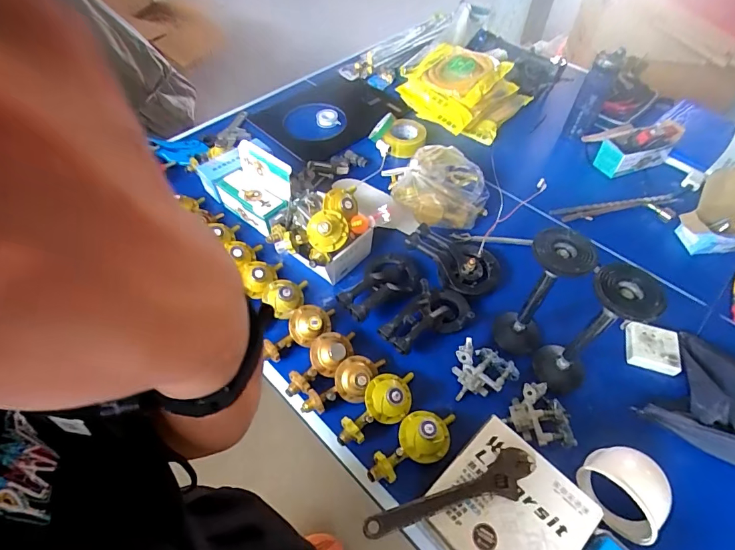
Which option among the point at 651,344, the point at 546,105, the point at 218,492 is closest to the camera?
the point at 218,492

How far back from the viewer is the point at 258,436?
1.384 meters

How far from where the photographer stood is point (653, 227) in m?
1.039

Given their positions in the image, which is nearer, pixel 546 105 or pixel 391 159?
pixel 391 159

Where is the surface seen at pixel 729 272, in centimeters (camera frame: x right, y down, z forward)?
(84.4, -0.5, 95.0)

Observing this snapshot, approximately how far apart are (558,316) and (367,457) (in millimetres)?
520

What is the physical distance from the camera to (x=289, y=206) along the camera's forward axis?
36.56 inches

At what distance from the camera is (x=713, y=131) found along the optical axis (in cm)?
137.6

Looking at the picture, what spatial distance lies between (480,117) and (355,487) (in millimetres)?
1273

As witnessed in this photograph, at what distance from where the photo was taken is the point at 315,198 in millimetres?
969

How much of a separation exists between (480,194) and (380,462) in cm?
68.4

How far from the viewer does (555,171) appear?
1284 millimetres

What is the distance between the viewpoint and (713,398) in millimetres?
717

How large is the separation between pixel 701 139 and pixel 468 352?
1289 millimetres

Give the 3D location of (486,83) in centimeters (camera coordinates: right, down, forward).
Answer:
(36.9, -59.4, 125.8)

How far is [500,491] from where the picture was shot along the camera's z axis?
0.551m

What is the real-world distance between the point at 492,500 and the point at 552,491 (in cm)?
8.6

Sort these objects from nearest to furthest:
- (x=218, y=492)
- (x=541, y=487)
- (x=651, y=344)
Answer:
(x=218, y=492), (x=541, y=487), (x=651, y=344)

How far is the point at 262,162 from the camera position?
3.235 feet

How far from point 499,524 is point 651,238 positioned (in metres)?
0.845

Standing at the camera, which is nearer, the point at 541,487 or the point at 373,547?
the point at 541,487

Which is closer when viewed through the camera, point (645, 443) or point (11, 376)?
point (11, 376)

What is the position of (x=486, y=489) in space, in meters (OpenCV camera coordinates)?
(0.161, 0.292, 0.554)
